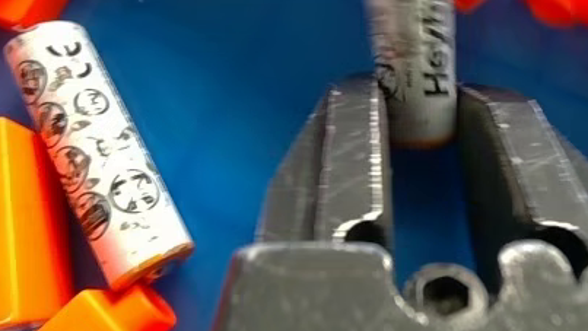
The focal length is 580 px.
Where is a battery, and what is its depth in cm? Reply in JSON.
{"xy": [123, 204], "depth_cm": 9.1}
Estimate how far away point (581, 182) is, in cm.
7.2
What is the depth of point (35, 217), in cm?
9.1
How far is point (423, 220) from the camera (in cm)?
10.4
